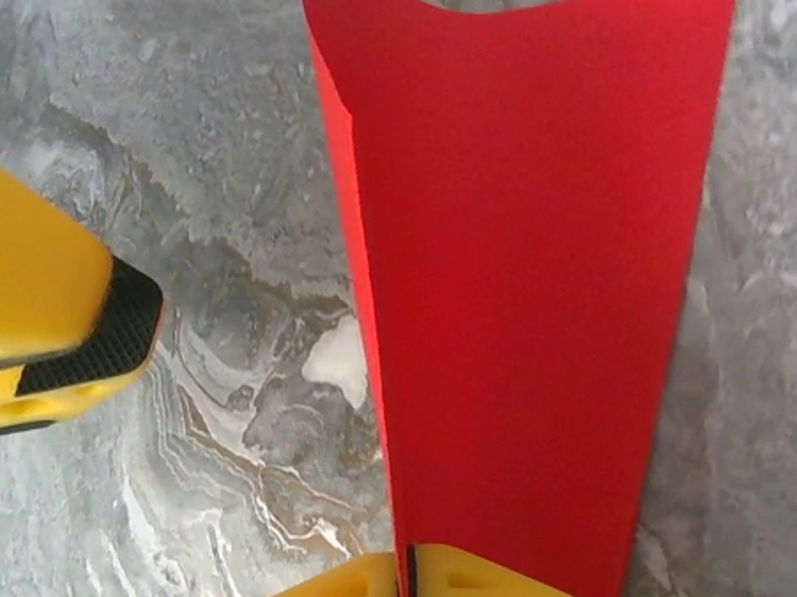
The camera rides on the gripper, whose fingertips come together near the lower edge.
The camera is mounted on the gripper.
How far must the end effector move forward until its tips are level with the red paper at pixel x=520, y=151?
approx. 2.4 in
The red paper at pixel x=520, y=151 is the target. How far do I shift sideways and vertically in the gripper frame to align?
right 0.9 in, up 1.8 in
